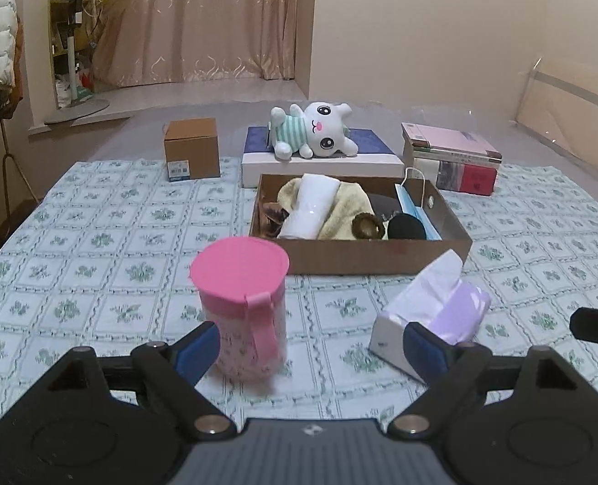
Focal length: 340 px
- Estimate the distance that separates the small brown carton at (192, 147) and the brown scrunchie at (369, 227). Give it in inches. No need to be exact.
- Approx. 17in.
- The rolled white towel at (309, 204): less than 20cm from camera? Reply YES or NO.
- NO.
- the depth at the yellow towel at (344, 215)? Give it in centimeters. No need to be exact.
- Approx. 53cm.
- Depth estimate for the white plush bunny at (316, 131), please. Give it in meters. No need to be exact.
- Approx. 0.68m.
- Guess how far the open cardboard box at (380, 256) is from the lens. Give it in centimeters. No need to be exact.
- Approx. 47cm.
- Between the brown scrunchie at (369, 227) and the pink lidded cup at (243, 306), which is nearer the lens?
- The pink lidded cup.
